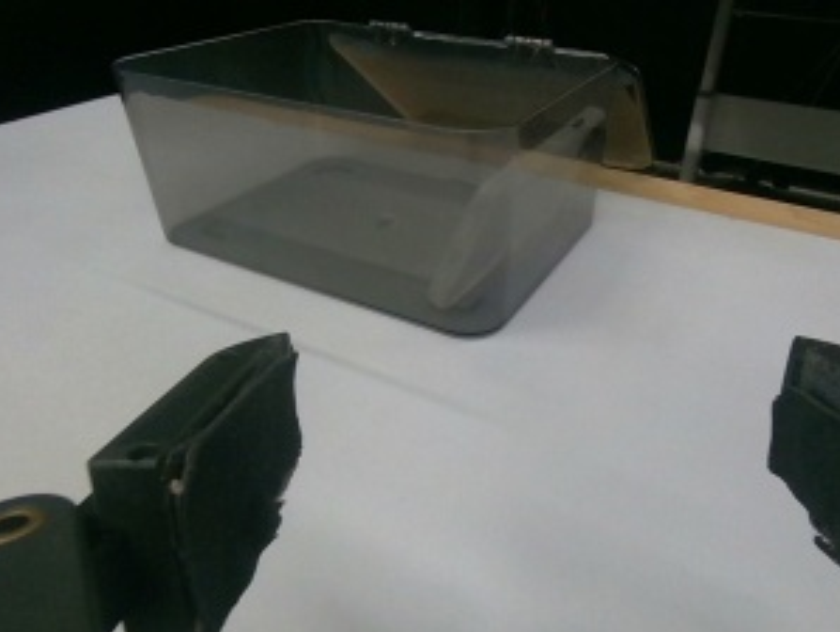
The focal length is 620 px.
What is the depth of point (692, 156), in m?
1.644
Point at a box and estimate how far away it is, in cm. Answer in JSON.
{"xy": [367, 153], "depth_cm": 25.9}
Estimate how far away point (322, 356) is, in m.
0.277
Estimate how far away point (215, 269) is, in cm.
33.9
